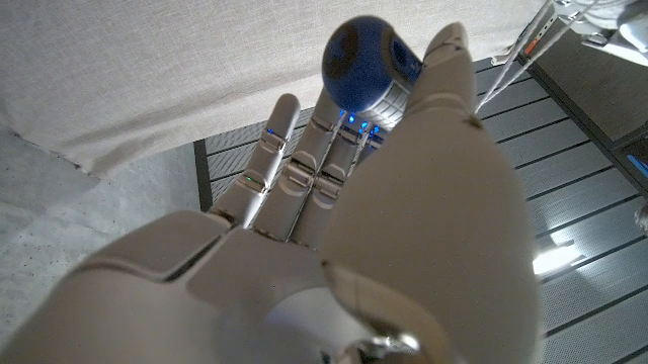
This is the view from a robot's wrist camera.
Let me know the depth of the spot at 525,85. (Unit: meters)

1.505

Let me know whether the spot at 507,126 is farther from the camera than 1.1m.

yep

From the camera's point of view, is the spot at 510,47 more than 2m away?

nope

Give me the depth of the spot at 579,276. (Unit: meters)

1.177

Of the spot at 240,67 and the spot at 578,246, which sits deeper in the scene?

spot at 578,246

